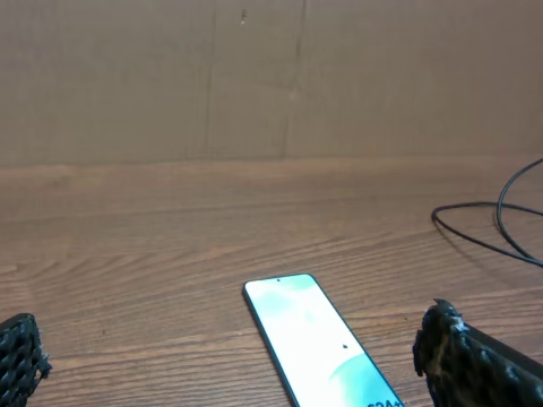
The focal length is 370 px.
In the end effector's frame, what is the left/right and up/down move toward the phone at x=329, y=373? right by 85 millimeters, down by 168 millimeters
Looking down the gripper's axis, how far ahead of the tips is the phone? 124 millimeters
